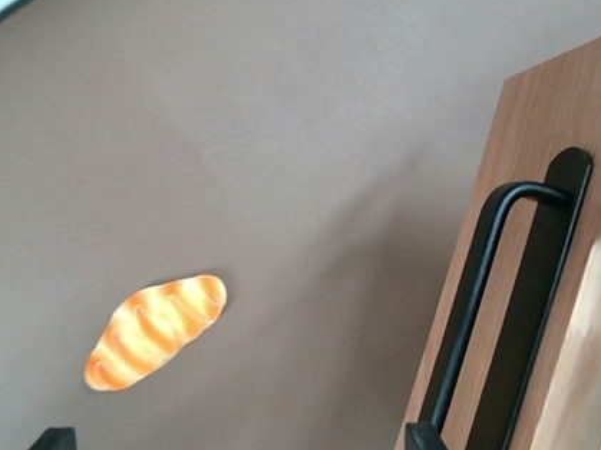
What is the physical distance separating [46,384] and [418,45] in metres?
0.44

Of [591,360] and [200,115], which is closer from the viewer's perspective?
[591,360]

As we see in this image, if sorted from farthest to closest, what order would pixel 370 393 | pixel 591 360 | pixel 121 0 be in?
pixel 370 393 > pixel 121 0 > pixel 591 360

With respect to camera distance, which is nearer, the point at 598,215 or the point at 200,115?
the point at 598,215

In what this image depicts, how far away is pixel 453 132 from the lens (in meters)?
0.51

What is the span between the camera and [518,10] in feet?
1.69

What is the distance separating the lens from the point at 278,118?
1.595 ft

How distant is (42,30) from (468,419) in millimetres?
434

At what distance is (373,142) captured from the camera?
49.9 centimetres

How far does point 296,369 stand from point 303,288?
2.85 inches

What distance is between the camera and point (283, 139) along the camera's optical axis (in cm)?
48.8

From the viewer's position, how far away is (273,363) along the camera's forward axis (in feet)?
1.62

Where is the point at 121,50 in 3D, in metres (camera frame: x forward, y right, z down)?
(0.465, -0.152, -0.147)

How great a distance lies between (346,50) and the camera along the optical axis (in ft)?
1.62

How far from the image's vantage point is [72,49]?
45.9 centimetres

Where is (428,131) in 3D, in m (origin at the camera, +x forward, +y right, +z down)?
(0.506, 0.114, -0.085)

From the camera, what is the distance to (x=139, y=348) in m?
0.45

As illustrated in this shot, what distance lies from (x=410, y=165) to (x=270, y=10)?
7.23 inches

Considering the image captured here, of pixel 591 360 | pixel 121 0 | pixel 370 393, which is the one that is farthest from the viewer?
pixel 370 393

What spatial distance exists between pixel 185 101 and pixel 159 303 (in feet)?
0.57

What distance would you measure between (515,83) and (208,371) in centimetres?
33.4

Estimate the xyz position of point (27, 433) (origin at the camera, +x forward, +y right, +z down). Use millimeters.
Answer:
(464, -234, 179)

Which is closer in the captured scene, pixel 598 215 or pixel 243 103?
pixel 598 215
